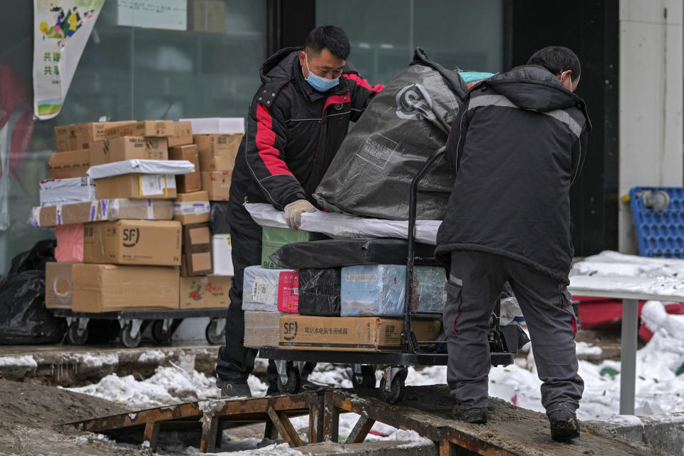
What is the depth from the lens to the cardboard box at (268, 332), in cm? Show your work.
Opposite edges: (244, 314), (287, 314)
Real size across the view: about 21.4 cm
Size in the image = 287 - 244 = 43 px
Focal length: about 1970 px
Depth = focal length * real size / size in the image = 1970 * 21.4 / 43 = 980.4 cm
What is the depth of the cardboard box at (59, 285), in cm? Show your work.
Opposite edges: (59, 262), (57, 309)
Real size across the view: about 34.5 cm
Size in the image = sqrt((59 - 57)^2 + (309 - 262)^2) = 47 px
Depth = focal length * real size / size in the image = 1970 * 34.5 / 47 = 1446.1 cm
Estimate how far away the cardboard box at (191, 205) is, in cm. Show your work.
Opposite edges: (173, 208), (210, 207)
Real size across the view: about 27.5 cm
Size in the image = sqrt((210 - 173)^2 + (208 - 207)^2) = 37 px
Depth = focal length * real size / size in the image = 1970 * 27.5 / 37 = 1464.2 cm
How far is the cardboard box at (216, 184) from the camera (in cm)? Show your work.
Opposite edges: (216, 171), (216, 201)
Real size across the view: about 22.4 cm
Size in the image = 201 - 171 = 30 px
Depth = focal length * real size / size in the image = 1970 * 22.4 / 30 = 1470.9 cm
